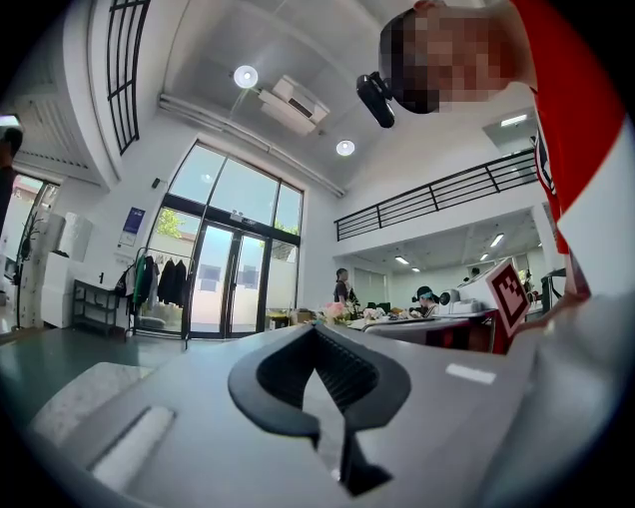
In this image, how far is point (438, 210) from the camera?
2876mm

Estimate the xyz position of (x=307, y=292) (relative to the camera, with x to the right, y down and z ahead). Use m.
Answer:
(-0.275, 1.028, 3.885)

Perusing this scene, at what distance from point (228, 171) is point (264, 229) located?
1802mm

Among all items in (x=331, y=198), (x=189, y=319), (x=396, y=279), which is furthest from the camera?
(x=396, y=279)

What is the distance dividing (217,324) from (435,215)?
5.288 metres

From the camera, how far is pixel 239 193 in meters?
3.344

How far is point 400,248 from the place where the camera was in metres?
4.450

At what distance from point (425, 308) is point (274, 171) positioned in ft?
15.221

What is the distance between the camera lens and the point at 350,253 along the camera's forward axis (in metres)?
4.515

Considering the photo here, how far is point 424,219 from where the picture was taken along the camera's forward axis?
10.109ft

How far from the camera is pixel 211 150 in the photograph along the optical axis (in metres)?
2.869

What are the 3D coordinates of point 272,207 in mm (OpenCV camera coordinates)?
(-1259, -1306, 3973)

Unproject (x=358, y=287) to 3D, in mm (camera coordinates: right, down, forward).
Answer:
(1645, 1352, 5802)

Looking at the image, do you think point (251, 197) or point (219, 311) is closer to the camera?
point (219, 311)

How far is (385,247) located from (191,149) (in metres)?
5.517

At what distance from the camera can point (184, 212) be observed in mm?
2361

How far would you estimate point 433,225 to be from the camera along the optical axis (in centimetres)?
291.4

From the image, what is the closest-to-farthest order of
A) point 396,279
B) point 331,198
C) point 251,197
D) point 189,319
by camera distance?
point 189,319 < point 251,197 < point 331,198 < point 396,279

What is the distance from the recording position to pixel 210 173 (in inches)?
112.15

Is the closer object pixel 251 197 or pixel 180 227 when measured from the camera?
pixel 180 227

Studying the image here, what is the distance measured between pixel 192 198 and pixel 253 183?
1.646m

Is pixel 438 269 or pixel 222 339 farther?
pixel 438 269

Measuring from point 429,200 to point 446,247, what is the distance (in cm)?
198.4
